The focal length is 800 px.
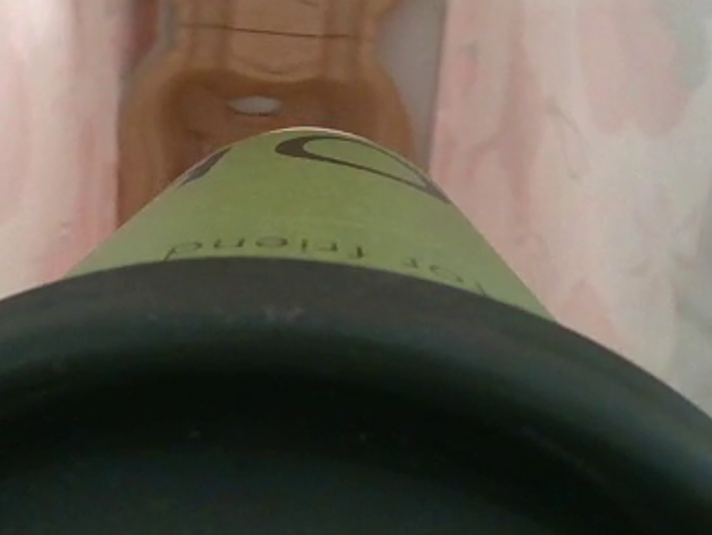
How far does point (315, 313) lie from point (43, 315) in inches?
0.73

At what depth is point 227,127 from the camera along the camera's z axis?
0.978ft

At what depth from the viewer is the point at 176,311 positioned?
0.052 metres

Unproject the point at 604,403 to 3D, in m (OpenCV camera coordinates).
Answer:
(0.016, 0.009, 0.057)

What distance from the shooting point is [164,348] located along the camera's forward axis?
0.168ft

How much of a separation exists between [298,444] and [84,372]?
0.015m

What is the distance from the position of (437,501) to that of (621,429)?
0.013 metres

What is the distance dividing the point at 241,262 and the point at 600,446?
27 millimetres

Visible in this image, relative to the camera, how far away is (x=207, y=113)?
292 mm

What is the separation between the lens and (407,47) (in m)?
0.313

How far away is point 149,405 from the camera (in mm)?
59

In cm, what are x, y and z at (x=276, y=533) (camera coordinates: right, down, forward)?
(-0.5, 1.6, 4.9)

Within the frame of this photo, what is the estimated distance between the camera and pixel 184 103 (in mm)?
285

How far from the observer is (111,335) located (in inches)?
2.02

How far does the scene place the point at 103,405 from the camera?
0.059 m

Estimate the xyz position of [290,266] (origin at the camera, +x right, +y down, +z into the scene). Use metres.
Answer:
(-0.005, 0.000, 0.058)
